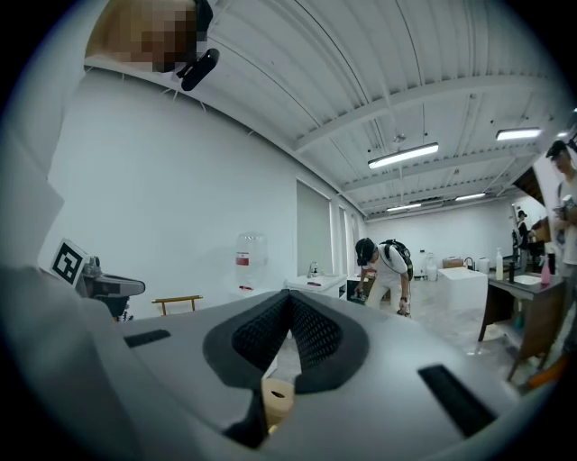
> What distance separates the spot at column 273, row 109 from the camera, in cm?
149.8
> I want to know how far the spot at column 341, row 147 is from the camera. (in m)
2.180
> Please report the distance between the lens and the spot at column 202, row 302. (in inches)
38.3
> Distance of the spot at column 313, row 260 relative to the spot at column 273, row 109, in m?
2.585
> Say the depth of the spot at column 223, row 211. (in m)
1.288
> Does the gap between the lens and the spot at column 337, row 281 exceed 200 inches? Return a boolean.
False
